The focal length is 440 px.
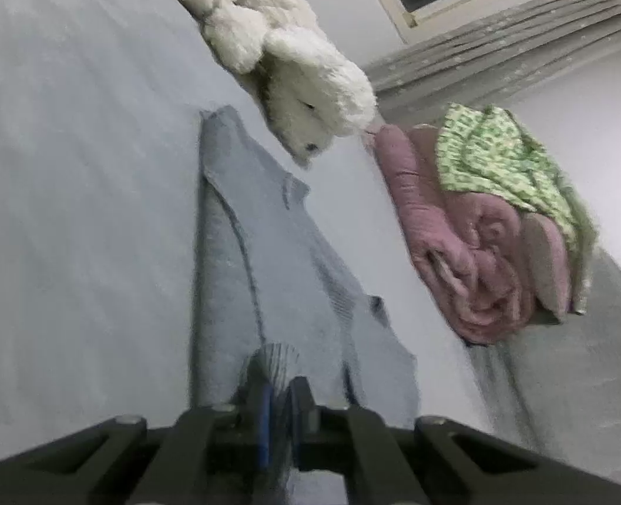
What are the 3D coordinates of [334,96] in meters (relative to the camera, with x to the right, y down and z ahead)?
(0.026, -0.159, 0.430)

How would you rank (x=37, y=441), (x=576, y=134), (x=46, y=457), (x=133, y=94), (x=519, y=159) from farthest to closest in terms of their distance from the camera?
(x=576, y=134) > (x=519, y=159) > (x=133, y=94) > (x=37, y=441) > (x=46, y=457)

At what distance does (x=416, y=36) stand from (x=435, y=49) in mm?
180

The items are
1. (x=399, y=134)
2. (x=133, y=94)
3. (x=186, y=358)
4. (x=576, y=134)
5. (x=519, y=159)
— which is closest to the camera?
(x=186, y=358)

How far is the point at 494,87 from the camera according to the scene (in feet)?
7.121

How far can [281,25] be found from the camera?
42.6 cm

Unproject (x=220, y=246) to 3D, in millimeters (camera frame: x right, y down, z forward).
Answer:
(-43, -3, 207)

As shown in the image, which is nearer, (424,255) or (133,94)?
(133,94)

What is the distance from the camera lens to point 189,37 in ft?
1.108

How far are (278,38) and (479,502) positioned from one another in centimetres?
42.4

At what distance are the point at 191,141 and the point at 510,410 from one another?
3.581 ft

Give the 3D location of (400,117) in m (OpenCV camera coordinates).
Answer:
(0.488, -0.724, 2.257)

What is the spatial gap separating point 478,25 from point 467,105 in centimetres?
45.4

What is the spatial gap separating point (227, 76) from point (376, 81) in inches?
76.18

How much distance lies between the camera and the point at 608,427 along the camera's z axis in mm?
891

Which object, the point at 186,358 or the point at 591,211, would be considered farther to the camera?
the point at 591,211

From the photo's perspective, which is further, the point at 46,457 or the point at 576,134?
the point at 576,134

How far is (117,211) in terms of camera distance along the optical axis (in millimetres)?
162

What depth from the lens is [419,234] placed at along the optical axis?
1.009 metres

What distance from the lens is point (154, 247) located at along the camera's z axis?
0.175 metres

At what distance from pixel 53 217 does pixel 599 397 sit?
1.268 meters

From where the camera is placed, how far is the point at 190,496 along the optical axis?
6.2cm

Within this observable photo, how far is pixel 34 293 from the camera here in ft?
0.359
